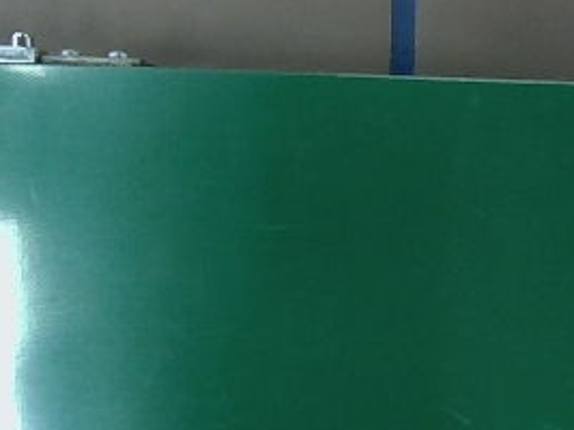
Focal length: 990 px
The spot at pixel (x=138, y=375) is 6.5cm above the work surface.
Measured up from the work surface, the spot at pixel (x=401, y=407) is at 6.6cm.
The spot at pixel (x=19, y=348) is 6.5cm above the work surface.
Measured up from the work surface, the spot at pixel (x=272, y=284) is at 6.5cm.
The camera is 40.2cm above the work surface.
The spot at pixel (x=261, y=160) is 6.5cm above the work surface.
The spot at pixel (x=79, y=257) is 6.5cm above the work surface.
